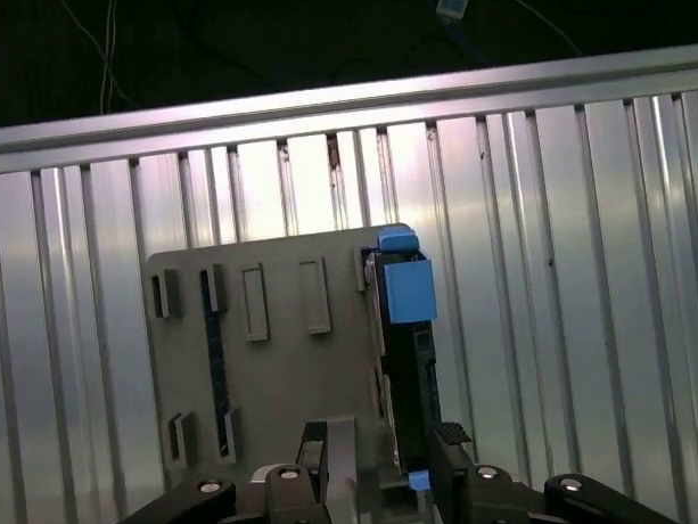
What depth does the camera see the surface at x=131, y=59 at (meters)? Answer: 1.22
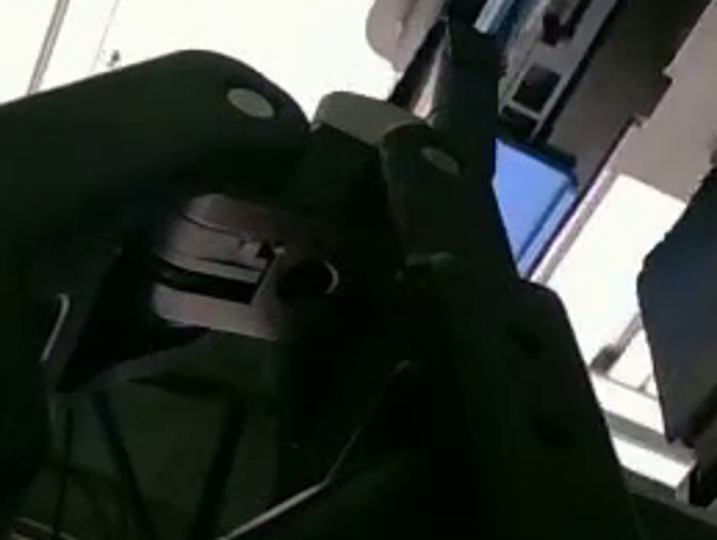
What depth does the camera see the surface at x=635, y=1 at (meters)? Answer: 0.17
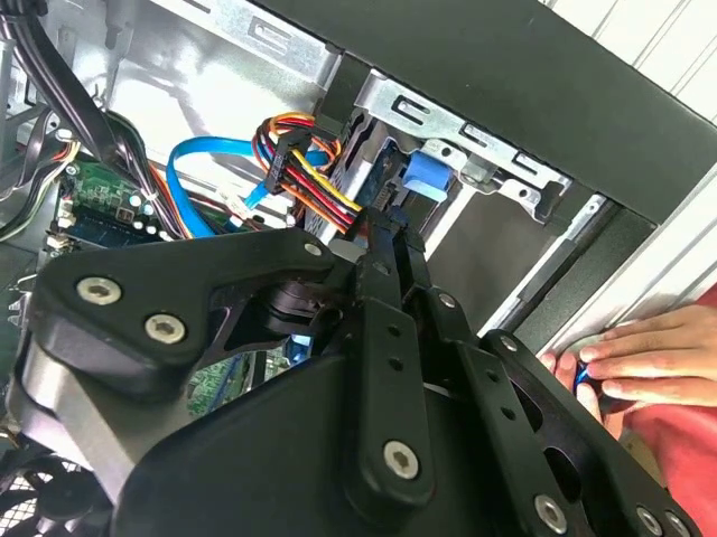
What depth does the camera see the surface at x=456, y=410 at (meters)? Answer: 0.09
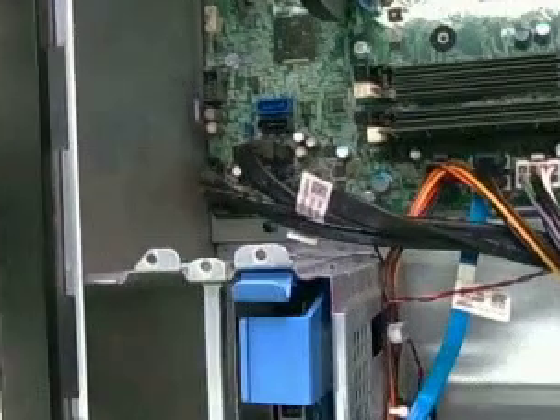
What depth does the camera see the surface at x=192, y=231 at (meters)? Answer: 0.35
